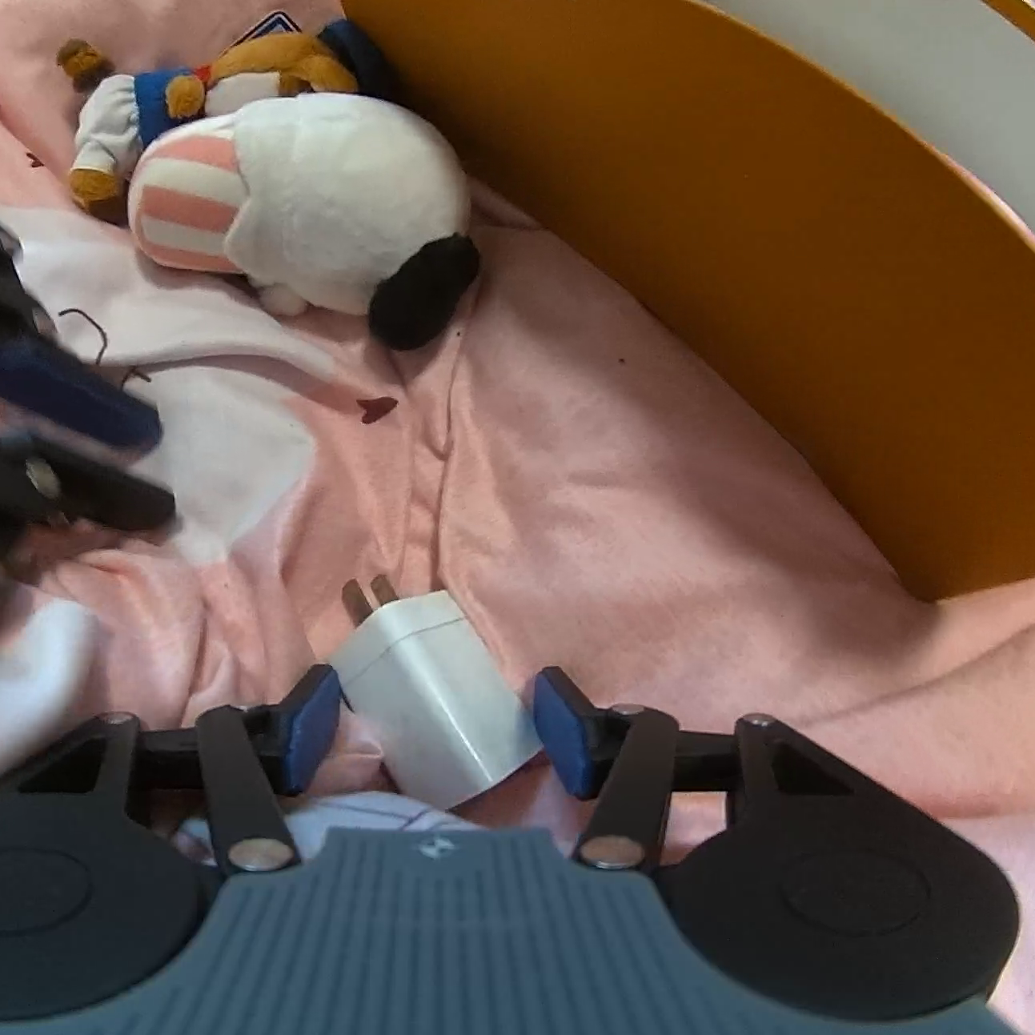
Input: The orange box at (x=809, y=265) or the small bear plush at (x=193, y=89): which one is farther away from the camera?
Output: The small bear plush
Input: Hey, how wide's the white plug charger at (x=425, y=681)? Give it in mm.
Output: About 39mm
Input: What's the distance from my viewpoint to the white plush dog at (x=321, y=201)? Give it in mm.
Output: About 153mm
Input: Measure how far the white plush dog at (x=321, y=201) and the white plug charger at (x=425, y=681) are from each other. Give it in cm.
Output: About 13.8cm
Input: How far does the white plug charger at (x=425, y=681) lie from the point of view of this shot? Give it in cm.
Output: About 14.8cm
